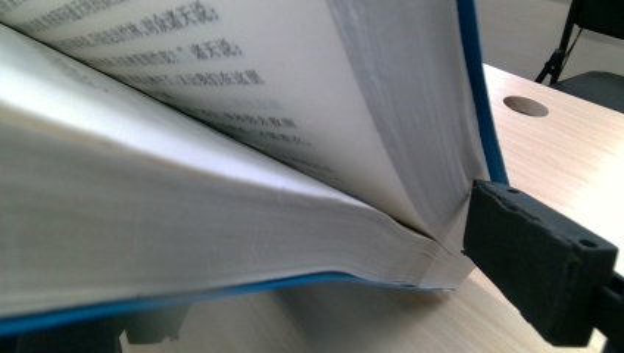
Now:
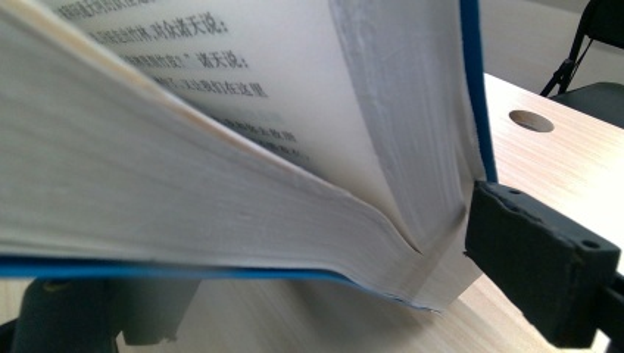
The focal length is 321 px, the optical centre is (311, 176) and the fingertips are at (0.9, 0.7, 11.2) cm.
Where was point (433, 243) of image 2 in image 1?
[442, 221]
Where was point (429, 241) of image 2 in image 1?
[438, 221]
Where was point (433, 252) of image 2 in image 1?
[442, 231]
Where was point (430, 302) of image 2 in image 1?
[441, 282]
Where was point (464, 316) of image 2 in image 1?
[467, 298]
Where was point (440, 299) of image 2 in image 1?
[452, 277]
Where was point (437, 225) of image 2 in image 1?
[446, 204]
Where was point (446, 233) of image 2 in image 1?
[454, 211]
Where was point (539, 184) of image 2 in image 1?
[536, 166]
